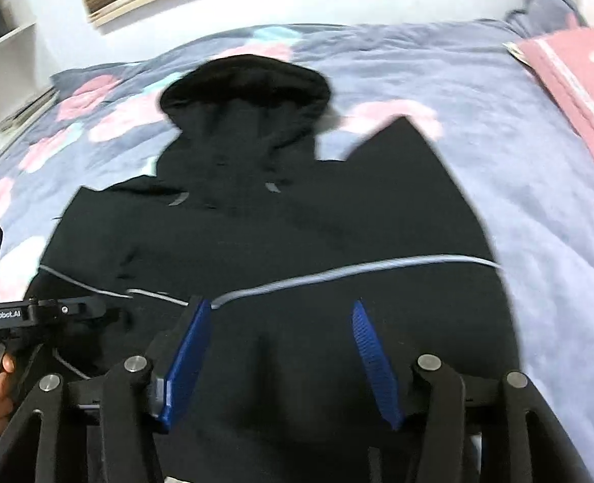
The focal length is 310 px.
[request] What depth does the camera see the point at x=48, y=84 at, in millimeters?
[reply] 838 millimeters
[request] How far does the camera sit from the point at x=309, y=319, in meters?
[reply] 0.239 meters
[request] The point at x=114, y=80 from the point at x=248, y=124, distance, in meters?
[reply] 0.713 meters
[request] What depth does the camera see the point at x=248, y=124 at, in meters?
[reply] 0.422 meters
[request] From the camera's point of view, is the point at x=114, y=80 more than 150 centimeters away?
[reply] nope
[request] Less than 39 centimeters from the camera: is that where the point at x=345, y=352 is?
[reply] yep
